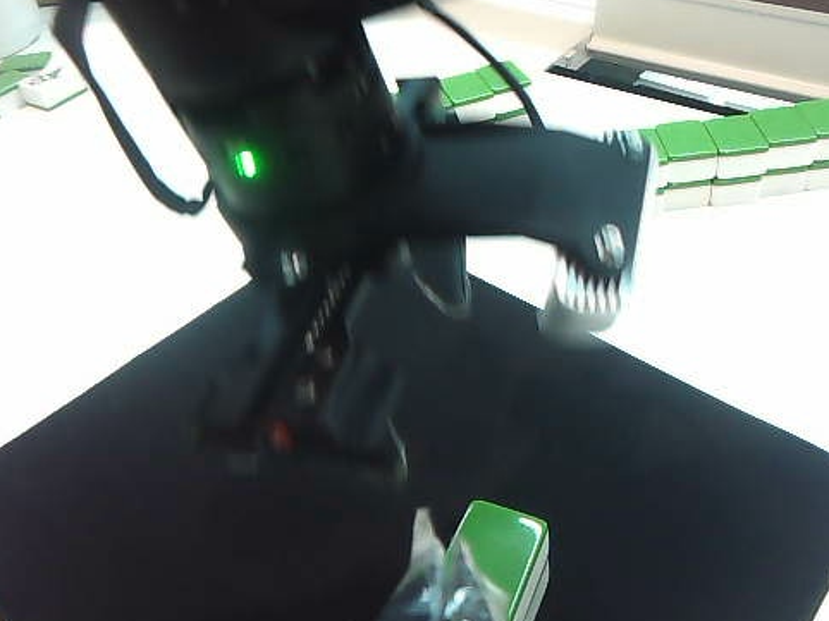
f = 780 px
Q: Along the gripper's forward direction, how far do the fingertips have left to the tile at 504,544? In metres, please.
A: Along the tool axis, the tile at 504,544 sits beyond the tool tip by 0.133m.
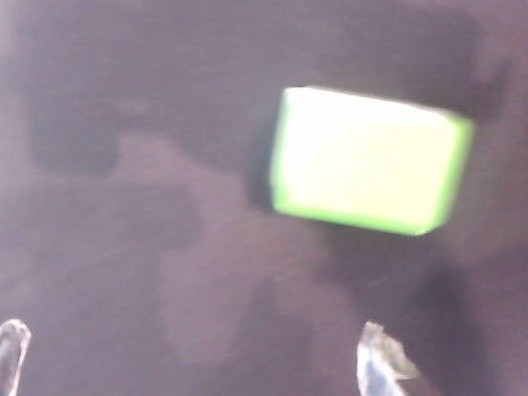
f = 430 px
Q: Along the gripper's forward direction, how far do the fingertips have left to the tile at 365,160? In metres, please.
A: Along the tool axis, the tile at 365,160 sits beyond the tool tip by 0.044m.
